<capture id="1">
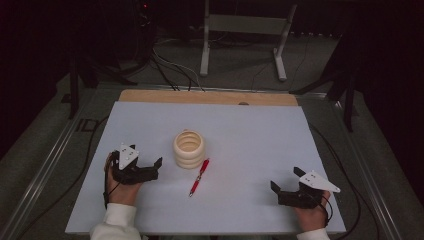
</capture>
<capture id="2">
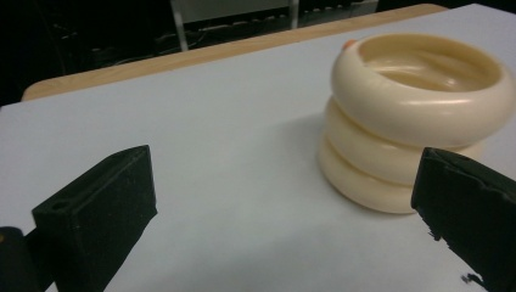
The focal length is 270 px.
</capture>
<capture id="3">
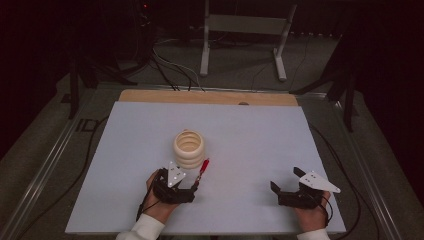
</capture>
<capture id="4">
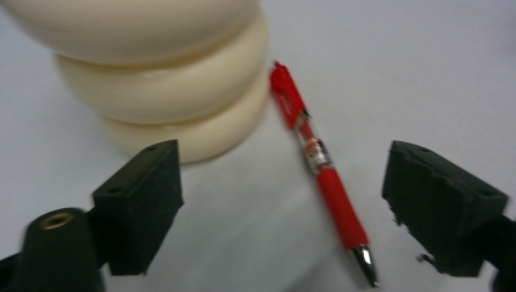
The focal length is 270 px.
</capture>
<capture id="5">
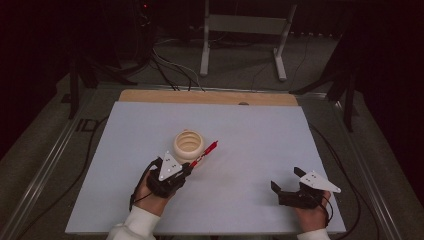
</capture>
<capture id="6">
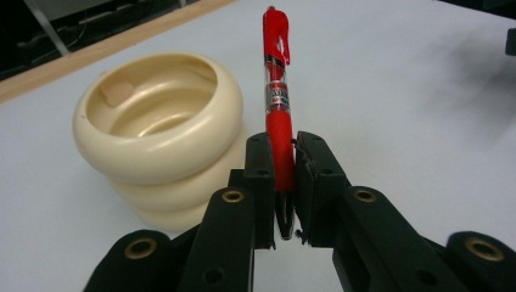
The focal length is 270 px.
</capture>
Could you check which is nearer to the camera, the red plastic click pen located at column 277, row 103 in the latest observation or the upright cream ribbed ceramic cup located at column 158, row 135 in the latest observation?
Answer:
the red plastic click pen
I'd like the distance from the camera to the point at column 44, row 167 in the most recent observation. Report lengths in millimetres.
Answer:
251 mm
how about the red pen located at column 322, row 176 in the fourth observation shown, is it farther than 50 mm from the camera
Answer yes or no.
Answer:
yes
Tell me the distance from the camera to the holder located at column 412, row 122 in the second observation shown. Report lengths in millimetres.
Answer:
136 mm
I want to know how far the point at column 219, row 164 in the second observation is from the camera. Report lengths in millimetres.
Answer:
235 mm
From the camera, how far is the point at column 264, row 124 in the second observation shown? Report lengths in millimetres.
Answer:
273 mm
